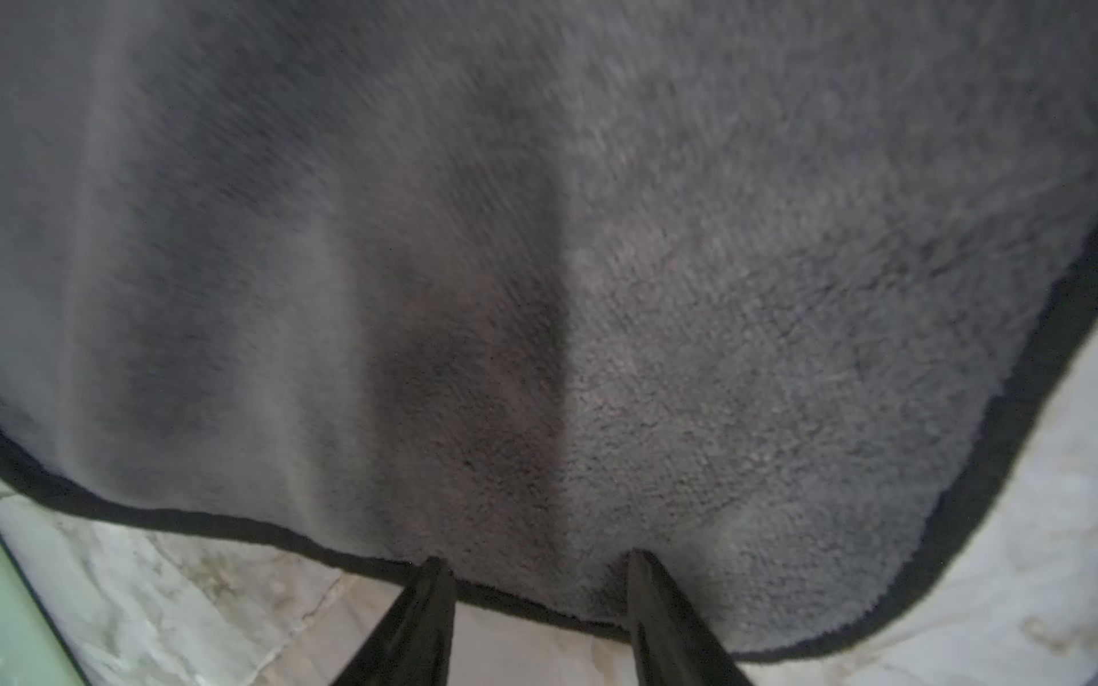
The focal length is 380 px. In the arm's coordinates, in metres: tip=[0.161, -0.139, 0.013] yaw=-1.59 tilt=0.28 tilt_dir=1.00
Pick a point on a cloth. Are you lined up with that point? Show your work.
Cloth: pixel (524, 289)
Going straight down, the gripper lands at: (545, 564)
Offset right in the image ≈ -0.004 m
Offset up in the image ≈ 0.065 m
Image right, in the arm's axes = (cos(yaw), sin(yaw)) = (cos(-1.59), sin(-1.59)) = (-0.019, -1.000)
Image up, in the arm's axes = (-sin(yaw), cos(yaw)) = (1.000, -0.019)
Move = offset right * image right + offset up * image up = -0.004 * (-0.019, -1.000) + 0.065 * (1.000, -0.019) = (0.065, 0.003) m
Target = tip + move = (0.161, -0.139) + (0.065, 0.003) = (0.226, -0.136) m
Length of the move = sqrt(0.065^2 + 0.003^2) = 0.065 m
Lined up (within 0.02 m)? 0.065 >= 0.02, so no
